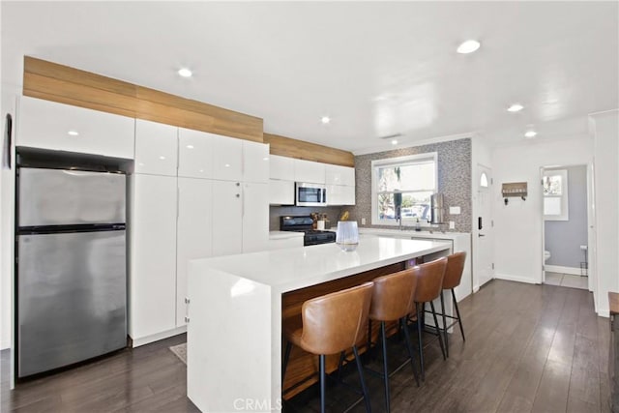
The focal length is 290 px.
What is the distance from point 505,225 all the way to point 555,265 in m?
1.68

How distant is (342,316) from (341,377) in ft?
3.27

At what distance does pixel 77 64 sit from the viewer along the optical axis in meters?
2.46

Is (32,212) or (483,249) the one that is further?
(483,249)

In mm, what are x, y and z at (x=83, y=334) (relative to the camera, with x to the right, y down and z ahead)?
(-1897, 1072, 2457)

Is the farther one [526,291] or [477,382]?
[526,291]

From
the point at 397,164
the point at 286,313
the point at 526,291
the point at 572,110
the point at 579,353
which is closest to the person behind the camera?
the point at 286,313

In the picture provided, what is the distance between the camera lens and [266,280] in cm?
147

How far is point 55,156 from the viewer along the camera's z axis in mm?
2680

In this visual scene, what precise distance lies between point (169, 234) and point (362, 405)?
229 centimetres

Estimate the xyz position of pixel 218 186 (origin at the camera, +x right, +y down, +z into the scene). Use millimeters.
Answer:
(-1045, -232, 3346)

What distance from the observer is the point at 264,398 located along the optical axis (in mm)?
1415

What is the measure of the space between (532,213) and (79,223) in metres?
6.43

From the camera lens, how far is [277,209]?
5.13 m

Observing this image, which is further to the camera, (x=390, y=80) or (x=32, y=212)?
(x=390, y=80)

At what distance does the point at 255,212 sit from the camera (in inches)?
146

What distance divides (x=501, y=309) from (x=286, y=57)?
401cm

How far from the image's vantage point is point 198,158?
10.5 ft

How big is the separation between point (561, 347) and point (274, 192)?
3816 mm

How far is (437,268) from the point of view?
2371mm

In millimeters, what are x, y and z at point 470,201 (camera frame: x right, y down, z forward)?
(2514, -75, 4566)

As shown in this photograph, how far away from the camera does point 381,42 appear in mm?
2117

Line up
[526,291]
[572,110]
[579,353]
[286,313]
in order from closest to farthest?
1. [286,313]
2. [579,353]
3. [572,110]
4. [526,291]
